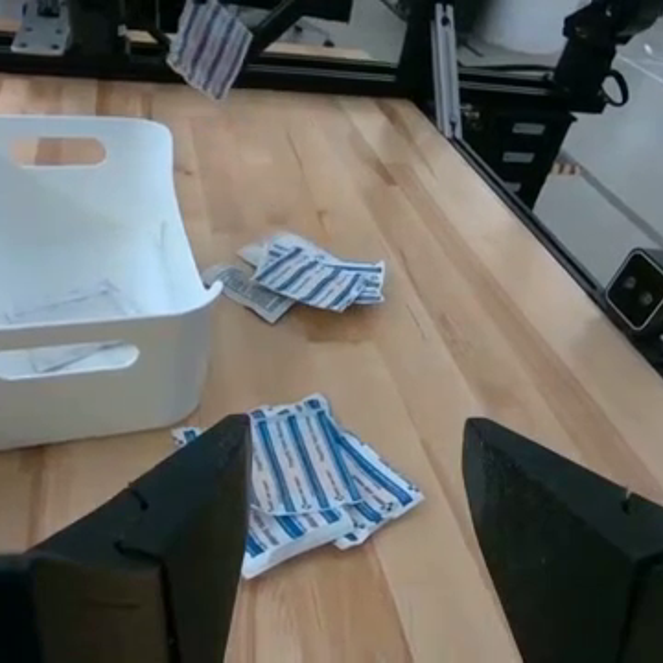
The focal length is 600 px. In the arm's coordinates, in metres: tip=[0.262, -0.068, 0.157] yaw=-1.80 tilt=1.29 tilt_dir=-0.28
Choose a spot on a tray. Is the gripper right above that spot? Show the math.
Tray: at (63, 302)
Spot straight below the gripper: below the picture
Error right in the picture ≈ -0.136 m
Error up in the picture ≈ 0.220 m
Picture right, in the arm's axes = (cos(yaw), sin(yaw)) = (cos(-1.80), sin(-1.80)) = (-0.227, -0.974)
Picture up, in the arm's axes = (-sin(yaw), cos(yaw)) = (0.974, -0.227)
Move = error right * picture right + error up * picture up = -0.136 * (-0.227, -0.974) + 0.220 * (0.974, -0.227) = (0.245, 0.083) m
New position = tip + move = (0.262, -0.068) + (0.245, 0.083) = (0.507, 0.015) m
Distance to move = sqrt(0.245^2 + 0.083^2) = 0.259 m
Lined up (within 0.02 m)? 0.259 >= 0.02, so no
